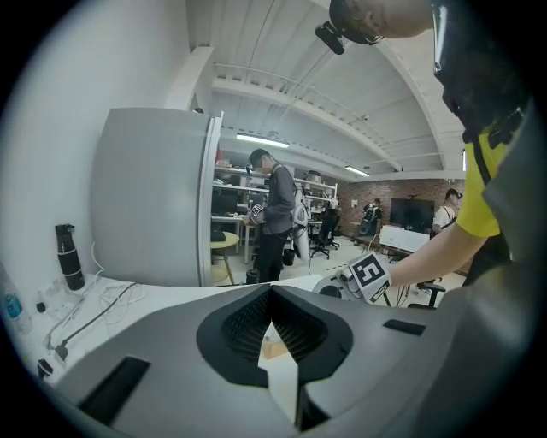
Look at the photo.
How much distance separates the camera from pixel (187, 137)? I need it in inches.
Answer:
16
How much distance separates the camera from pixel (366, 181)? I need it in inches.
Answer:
161
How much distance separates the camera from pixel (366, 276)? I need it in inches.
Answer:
8
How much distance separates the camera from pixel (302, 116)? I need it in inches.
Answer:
82
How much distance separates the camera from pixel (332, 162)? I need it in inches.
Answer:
148
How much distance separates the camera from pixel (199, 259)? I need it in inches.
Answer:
20
